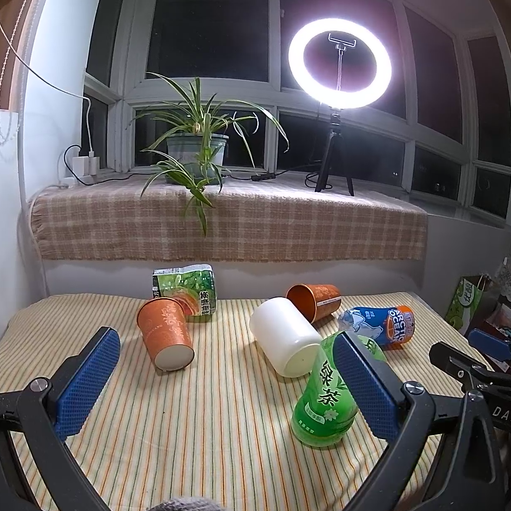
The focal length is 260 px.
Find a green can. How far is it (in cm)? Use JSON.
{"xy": [186, 288], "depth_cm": 38.8}
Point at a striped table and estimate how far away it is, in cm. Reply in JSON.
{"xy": [223, 454], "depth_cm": 20.2}
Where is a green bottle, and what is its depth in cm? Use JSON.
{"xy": [326, 406], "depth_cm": 18.6}
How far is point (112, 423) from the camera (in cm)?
22.2
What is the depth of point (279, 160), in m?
1.18
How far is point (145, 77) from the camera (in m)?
0.95
